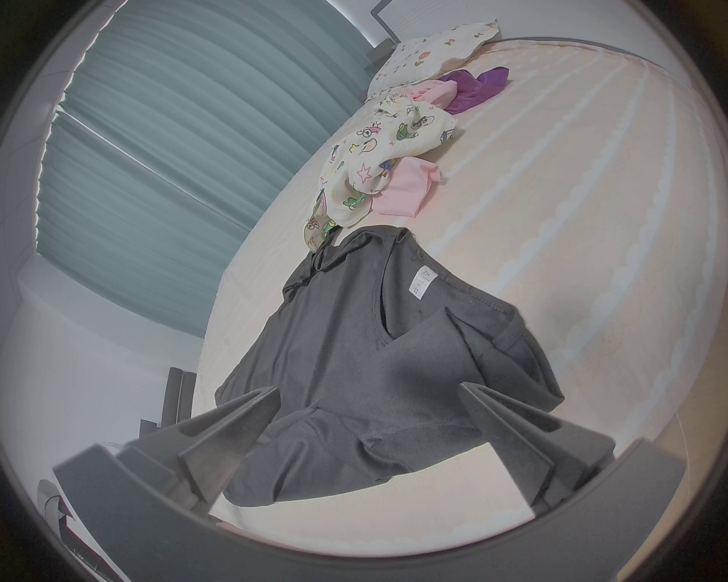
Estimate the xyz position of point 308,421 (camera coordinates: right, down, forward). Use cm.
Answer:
(-6.5, 15.3, 20.2)

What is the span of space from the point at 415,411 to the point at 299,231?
0.482 meters

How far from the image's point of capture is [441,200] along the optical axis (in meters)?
0.225

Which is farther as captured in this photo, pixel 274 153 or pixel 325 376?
pixel 274 153

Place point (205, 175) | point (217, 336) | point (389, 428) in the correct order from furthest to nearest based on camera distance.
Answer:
point (205, 175)
point (217, 336)
point (389, 428)

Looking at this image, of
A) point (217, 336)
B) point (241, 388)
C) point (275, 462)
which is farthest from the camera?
point (217, 336)

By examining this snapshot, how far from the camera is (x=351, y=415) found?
15.1cm

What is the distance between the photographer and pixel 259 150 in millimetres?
1108

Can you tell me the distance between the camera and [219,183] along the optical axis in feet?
3.749

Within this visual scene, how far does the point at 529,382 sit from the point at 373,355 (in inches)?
5.08

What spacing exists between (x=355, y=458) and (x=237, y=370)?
1.254ft

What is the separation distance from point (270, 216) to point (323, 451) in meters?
0.994

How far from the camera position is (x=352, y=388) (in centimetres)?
17.1

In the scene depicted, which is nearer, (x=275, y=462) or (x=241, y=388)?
(x=275, y=462)

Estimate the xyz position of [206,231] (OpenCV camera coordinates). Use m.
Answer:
(-1.319, -0.509, 1.335)

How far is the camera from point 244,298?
0.585 meters

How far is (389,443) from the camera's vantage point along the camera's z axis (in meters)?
0.135

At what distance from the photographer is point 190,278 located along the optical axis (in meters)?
1.539

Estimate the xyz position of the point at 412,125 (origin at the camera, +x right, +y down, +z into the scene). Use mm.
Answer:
(77, -261, 248)

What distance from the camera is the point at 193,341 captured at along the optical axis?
1.977 meters

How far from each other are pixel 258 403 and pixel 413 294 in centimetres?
16.4

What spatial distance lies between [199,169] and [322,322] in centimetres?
165.3

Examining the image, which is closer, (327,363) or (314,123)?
(327,363)
